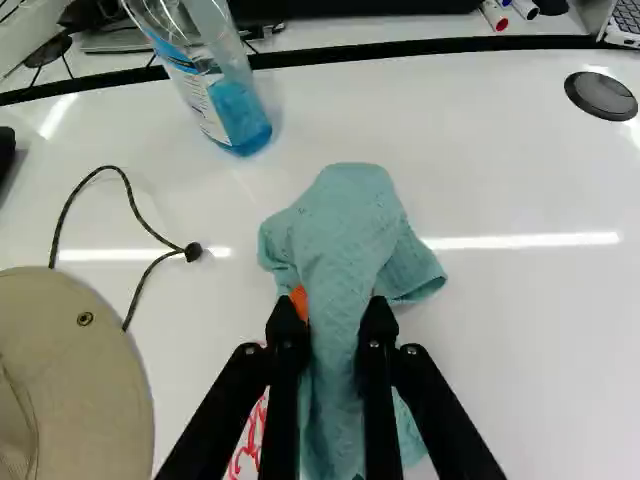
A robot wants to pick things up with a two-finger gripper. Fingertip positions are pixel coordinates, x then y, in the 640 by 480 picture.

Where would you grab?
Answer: [[127, 219], [156, 194]]

